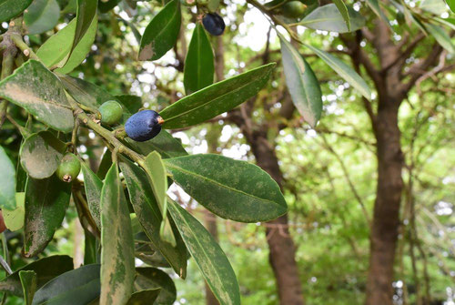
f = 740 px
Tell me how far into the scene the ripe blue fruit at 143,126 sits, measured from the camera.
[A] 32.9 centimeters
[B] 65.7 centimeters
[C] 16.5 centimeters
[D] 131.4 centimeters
[A] 32.9 centimeters
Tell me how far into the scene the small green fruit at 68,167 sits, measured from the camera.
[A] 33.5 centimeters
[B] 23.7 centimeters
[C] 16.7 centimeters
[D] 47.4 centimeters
[A] 33.5 centimeters
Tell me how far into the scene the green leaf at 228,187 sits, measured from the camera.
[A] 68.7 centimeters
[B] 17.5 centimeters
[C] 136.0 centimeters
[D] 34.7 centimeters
[D] 34.7 centimeters
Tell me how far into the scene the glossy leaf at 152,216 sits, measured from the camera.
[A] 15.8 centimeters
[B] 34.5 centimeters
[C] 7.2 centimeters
[B] 34.5 centimeters
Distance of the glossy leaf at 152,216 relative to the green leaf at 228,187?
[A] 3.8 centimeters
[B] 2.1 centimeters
[A] 3.8 centimeters
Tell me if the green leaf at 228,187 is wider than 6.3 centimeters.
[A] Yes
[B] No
[B] No
